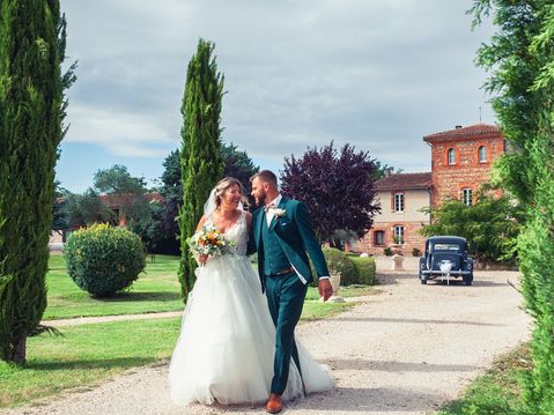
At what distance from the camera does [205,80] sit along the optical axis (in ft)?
38.0

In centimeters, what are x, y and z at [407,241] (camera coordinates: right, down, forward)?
(1129, 290, 5112)

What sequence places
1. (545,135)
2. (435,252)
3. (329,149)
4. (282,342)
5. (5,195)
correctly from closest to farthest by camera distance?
(545,135)
(282,342)
(5,195)
(435,252)
(329,149)

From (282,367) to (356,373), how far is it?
6.60 ft

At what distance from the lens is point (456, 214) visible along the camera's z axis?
36261 mm

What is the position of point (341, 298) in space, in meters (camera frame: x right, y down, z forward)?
(1.92, 2.70, 17.61)

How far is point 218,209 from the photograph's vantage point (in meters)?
6.84

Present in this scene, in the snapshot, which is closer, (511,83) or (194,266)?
(511,83)

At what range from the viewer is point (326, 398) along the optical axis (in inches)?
251

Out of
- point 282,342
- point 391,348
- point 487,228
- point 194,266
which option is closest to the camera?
point 282,342

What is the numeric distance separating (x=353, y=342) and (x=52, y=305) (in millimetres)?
10462

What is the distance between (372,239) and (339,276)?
32912 millimetres

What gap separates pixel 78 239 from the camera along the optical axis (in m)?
18.8

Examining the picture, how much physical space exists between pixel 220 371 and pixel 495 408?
328cm

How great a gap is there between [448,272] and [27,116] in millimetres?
18967

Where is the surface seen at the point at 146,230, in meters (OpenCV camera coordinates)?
(-10.61, 1.88, 49.06)

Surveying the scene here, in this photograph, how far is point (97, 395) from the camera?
21.9 ft

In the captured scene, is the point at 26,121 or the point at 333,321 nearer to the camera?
the point at 26,121

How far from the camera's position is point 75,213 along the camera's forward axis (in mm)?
58590

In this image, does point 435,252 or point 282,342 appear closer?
point 282,342

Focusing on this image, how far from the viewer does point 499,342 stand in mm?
9876

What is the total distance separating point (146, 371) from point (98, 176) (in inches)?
2260

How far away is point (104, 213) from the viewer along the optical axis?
59.3 metres
